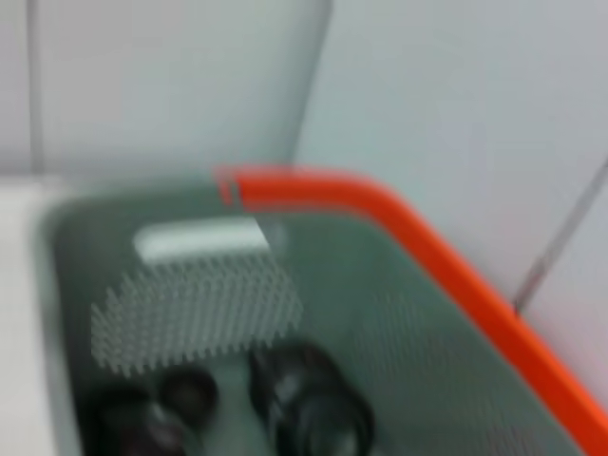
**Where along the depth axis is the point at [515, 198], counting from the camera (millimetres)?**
Approximately 404 mm.

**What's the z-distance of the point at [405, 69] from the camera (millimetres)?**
Approximately 524 mm.

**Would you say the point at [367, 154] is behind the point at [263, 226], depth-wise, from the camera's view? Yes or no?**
Yes.

